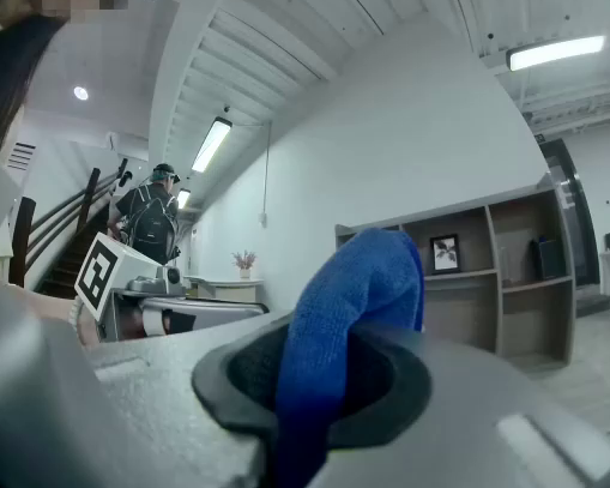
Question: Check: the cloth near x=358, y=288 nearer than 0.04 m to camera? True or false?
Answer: False

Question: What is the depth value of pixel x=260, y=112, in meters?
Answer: Its depth is about 1.42 m.

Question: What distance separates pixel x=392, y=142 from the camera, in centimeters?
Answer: Maybe 57 cm.

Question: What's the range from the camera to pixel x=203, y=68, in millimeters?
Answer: 1141 mm, roughly.

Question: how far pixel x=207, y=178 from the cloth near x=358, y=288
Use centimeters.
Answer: Looks like 254 cm.

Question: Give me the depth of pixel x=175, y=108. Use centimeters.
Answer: It's about 164 cm away.

